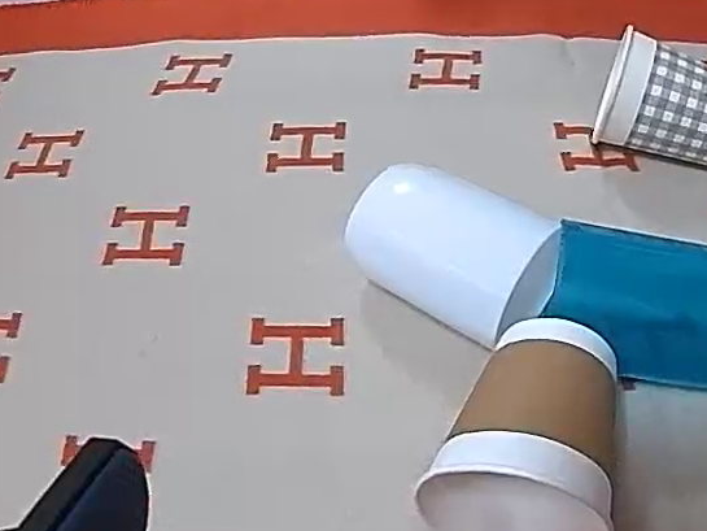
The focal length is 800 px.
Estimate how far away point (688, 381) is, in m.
0.341
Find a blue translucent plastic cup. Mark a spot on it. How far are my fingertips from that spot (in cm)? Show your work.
Where the fingertips would meet: at (463, 433), depth ≈ 13.1 cm
Blue translucent plastic cup: at (689, 314), depth ≈ 32.9 cm
Ahead = object depth - fingertip depth = 32.9 - 13.1 = 19.8 cm
Right of the fingertips ≈ 9.5 cm
Down from the fingertips ≈ 0.3 cm
Total distance = sqrt(ahead^2 + right^2 + down^2) = sqrt(19.8^2 + 9.5^2 + 0.3^2) = 22.0 cm
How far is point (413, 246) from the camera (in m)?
0.358
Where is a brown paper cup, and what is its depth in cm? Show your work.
Location: (516, 490)
Edges: (447, 440), (614, 446)
Span in the image = sqrt((614 - 447)^2 + (446 - 440)^2) = 167 px
True span ≈ 6.1 cm
Distance from the camera = focal length * true span / span in the image = 800 * 6.1 / 167 = 29.2 cm
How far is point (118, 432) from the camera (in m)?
0.331
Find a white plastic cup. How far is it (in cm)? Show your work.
Location: (466, 255)
Edges: (421, 310), (482, 188)
Span in the image = sqrt((482 - 421)^2 + (310 - 188)^2) = 136 px
True span ≈ 6.2 cm
Distance from the camera = focal length * true span / span in the image = 800 * 6.2 / 136 = 36.5 cm
